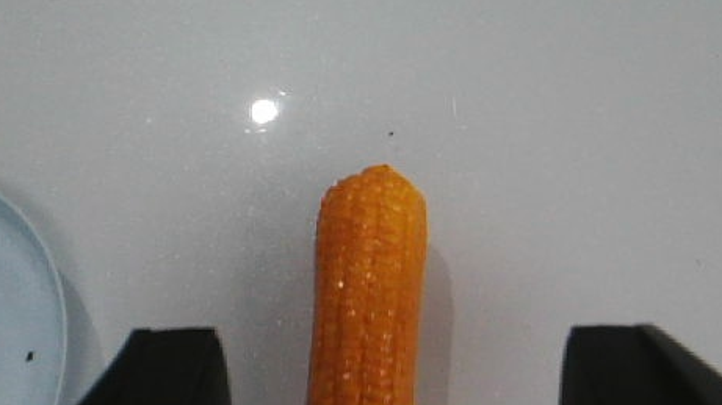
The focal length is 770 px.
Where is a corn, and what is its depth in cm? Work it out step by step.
Position in the image: (371, 219)
Opposite edges: (311, 354), (416, 360)
Span in the image = √((416 - 311)² + (360 - 354)²) = 105 px
True span ≈ 3.9 cm
Distance = focal length · true span / span in the image = 770 · 3.9 / 105 = 28.6 cm
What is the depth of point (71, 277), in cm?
34.3
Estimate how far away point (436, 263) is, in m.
0.335
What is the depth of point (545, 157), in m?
0.353
